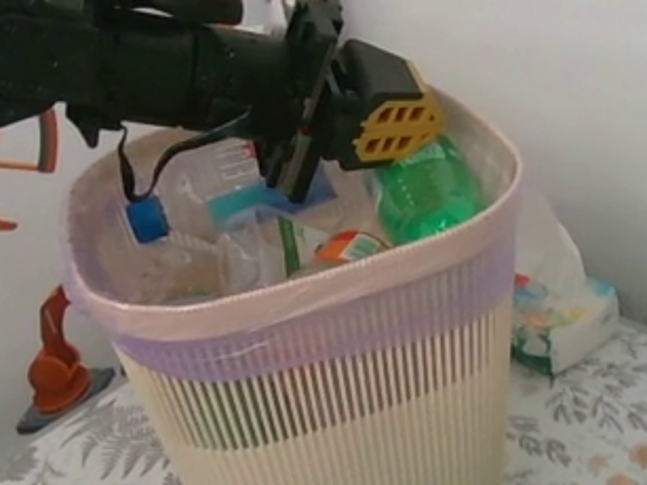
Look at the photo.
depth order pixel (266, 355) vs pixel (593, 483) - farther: pixel (593, 483)
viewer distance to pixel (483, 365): 18.5 in
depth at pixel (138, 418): 30.9 in
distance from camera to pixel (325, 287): 15.5 in
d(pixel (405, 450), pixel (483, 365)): 2.6 in
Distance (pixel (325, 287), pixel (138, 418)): 18.0 in
